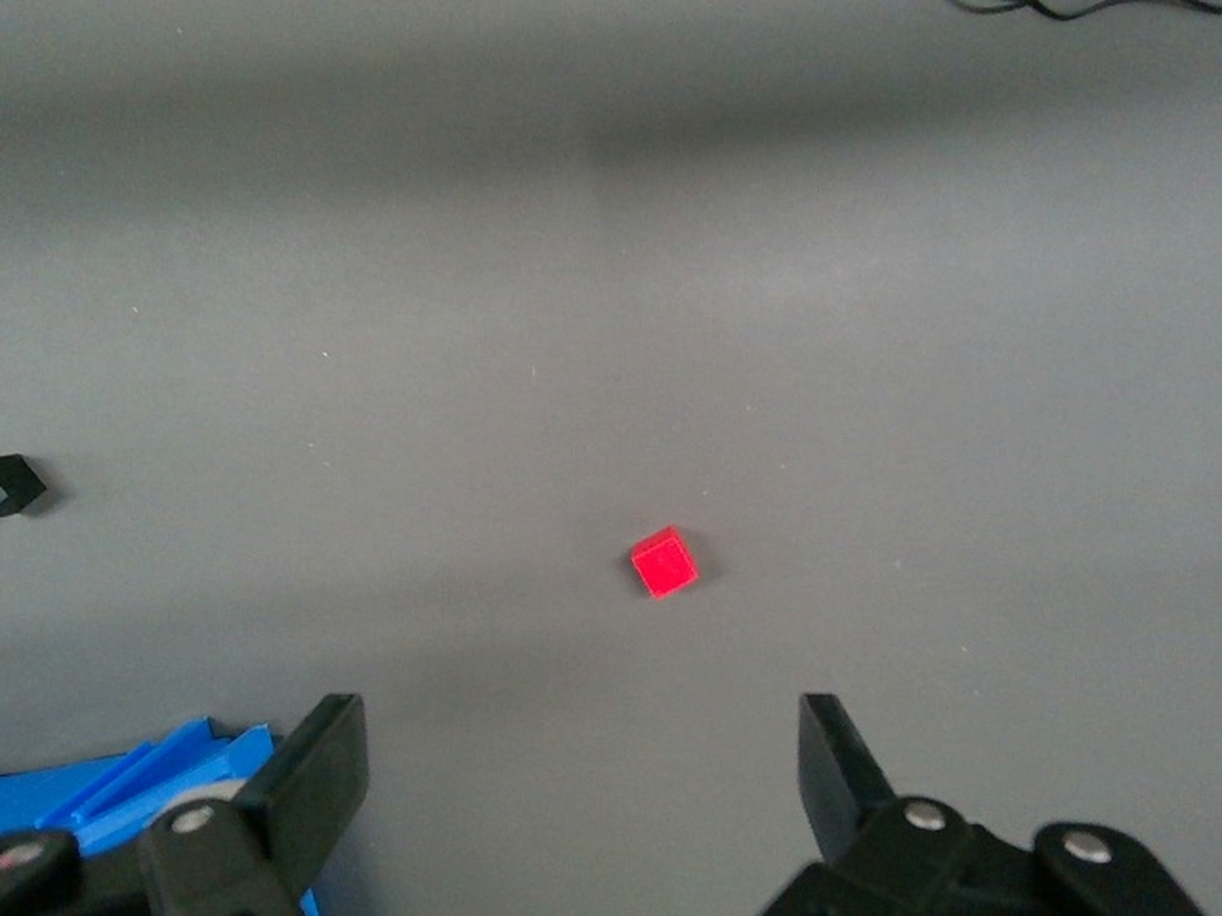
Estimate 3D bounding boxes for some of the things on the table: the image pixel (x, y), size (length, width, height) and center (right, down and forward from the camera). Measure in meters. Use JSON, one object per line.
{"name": "red cube", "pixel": [663, 562], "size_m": [0.040, 0.039, 0.029], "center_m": [0.040, 0.076, 0.547]}

